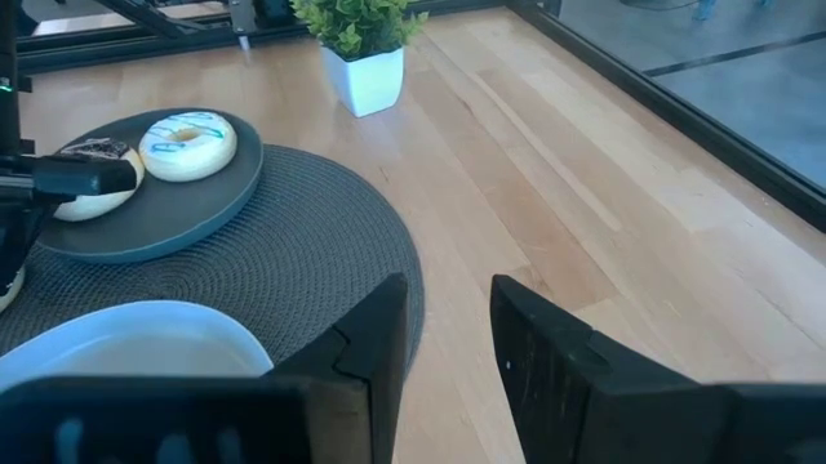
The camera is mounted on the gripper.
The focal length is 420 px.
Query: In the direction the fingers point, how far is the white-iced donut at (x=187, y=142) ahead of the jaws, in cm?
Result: about 27.9 cm
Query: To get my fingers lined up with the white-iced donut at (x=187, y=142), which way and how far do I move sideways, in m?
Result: left: 0.211 m
